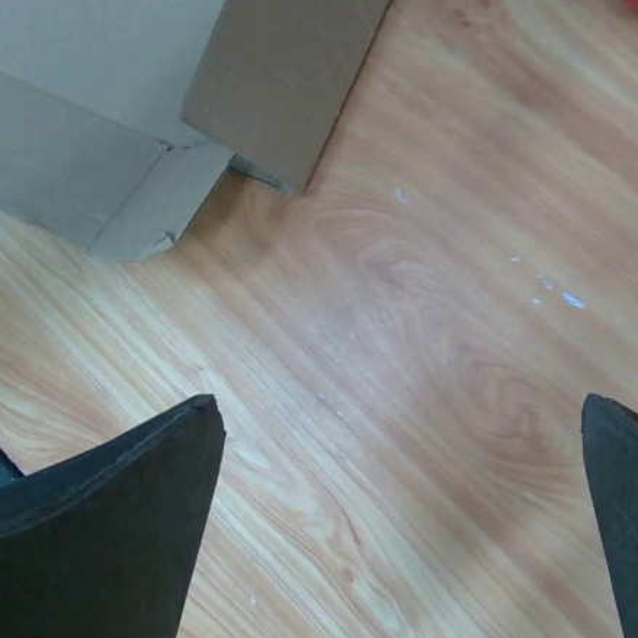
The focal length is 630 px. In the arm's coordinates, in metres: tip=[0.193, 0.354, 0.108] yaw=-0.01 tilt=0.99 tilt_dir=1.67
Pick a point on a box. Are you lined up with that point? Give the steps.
Box: at (23, 93)
Where the gripper would land if lowered vertically: (430, 412)
Offset right in the picture ≈ -0.185 m
Offset up in the picture ≈ 0.145 m
Picture right, in the arm's axes = (cos(yaw), sin(yaw)) = (cos(-0.01), sin(-0.01)) = (1.000, -0.010)
Picture up, in the arm's axes = (-sin(yaw), cos(yaw)) = (0.010, 1.000)
Move = offset right × picture right + offset up × picture up = -0.185 × (1.000, -0.010) + 0.145 × (0.010, 1.000) = (-0.184, 0.147) m
Target = tip + move = (0.193, 0.354) + (-0.184, 0.147) = (0.009, 0.501) m
Length of the move = √((-0.184)² + 0.147²) = 0.236 m
Lined up (within 0.02 m)? 0.236 ≥ 0.02, so no
